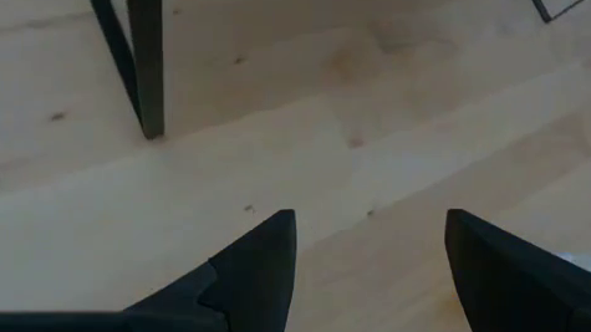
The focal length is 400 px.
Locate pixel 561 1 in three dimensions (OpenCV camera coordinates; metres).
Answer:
(0.292, -0.181, 0.410)

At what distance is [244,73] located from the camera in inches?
10.79

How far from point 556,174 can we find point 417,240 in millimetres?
167

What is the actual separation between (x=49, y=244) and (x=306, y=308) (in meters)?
0.143

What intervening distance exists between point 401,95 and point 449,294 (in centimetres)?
15.3

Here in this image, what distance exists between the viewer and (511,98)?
1.144ft

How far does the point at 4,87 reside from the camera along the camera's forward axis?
0.228m

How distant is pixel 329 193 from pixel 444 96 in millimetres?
138

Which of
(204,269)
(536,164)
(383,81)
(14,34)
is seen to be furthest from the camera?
(536,164)

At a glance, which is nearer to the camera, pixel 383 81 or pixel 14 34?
pixel 14 34

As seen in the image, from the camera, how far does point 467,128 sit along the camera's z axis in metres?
0.324

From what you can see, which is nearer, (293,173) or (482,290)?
(482,290)

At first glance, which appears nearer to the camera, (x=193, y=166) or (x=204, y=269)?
(x=204, y=269)

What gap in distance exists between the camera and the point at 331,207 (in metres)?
0.268

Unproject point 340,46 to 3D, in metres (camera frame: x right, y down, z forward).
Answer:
(0.035, -0.091, 0.304)

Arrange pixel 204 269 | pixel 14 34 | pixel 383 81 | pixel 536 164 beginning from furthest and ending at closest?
pixel 536 164, pixel 383 81, pixel 14 34, pixel 204 269

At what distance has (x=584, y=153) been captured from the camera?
14.17 inches

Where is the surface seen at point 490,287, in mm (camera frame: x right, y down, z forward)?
(39, 25, 78)

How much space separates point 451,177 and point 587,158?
16.9cm

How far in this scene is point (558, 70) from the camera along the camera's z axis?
37.9 cm

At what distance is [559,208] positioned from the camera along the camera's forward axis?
1.087ft

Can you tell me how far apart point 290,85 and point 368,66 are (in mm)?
69

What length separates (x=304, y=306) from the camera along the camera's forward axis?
0.246 metres
